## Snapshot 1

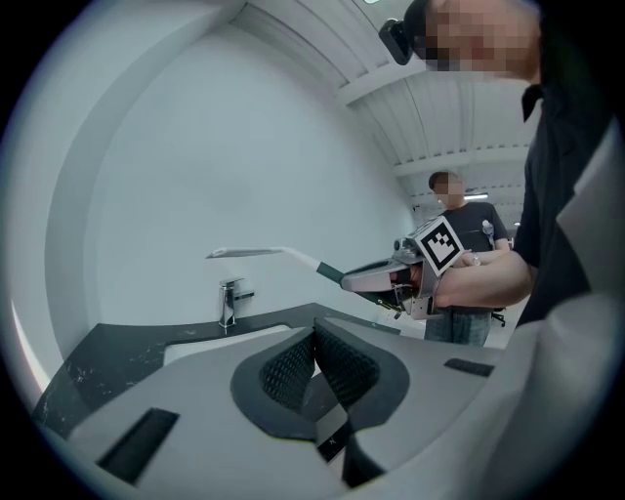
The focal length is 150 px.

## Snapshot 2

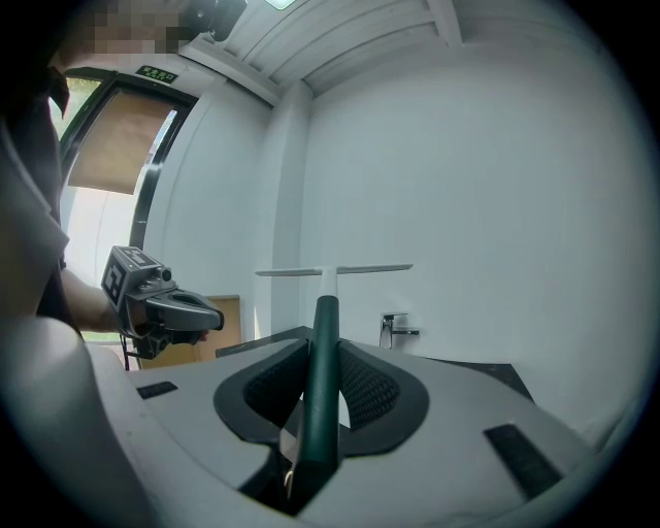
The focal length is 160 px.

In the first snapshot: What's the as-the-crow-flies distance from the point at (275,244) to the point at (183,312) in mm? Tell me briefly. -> 455 mm
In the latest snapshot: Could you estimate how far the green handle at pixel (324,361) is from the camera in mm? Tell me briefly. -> It's 95 mm away.
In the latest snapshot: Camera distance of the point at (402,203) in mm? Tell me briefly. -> Around 571 mm.
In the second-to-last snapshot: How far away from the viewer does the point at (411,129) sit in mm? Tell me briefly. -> The point at (411,129) sits about 1360 mm away.
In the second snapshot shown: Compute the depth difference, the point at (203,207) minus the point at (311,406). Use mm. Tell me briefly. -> The point at (203,207) sits 681 mm further back.
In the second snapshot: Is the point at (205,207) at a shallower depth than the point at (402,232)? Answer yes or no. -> no
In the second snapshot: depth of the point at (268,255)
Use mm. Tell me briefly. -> It's about 772 mm away.
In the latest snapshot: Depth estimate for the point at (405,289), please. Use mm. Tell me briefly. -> I'd say 555 mm.
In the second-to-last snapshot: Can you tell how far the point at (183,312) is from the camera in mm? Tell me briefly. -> The depth is 385 mm.
